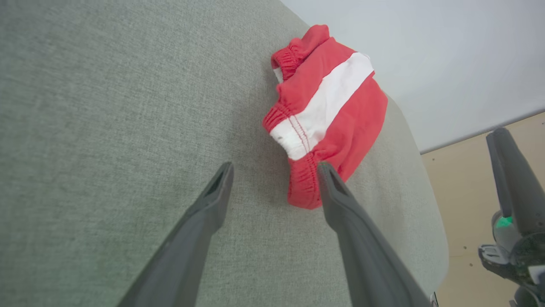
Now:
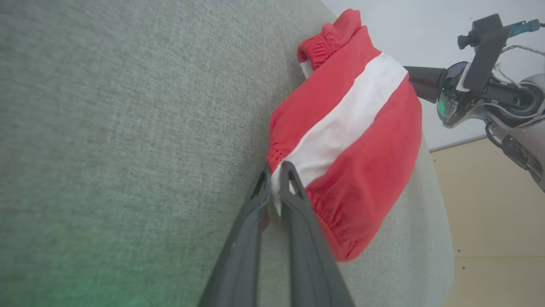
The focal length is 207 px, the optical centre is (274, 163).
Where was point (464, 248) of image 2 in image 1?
[468, 244]
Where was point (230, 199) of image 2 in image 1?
[217, 161]
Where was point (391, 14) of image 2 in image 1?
[368, 24]
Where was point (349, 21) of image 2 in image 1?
[314, 35]
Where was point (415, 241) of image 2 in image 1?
[393, 220]
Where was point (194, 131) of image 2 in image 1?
[191, 115]
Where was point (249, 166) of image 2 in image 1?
[231, 141]
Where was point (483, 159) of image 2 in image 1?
[478, 154]
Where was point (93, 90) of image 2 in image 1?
[128, 89]
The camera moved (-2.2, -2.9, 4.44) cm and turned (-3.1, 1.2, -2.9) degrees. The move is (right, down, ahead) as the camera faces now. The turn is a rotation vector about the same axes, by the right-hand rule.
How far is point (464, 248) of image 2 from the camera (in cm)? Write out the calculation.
Same point in image 1: (468, 244)
Lens distortion: too large to triangulate
Estimated depth ≈ 104.7 cm
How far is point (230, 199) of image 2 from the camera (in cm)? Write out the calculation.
Same point in image 1: (217, 161)
Lens distortion: small
Without the rotation = (217, 161) rotated by (3.1, -1.2, 2.9) degrees = (213, 147)
Disparity in y = 147 - 199 = -52 px
Pixels from centre = 147 - 163 = -16 px
Depth = (focal length × move down - pixels from centre × move ahead) / disparity = (207 × (-2.9) - (-16) × 4.44) / (-52) = (-600.3 - (-71.04)) / (-52) = -529.26 / (-52) = 10.2 cm
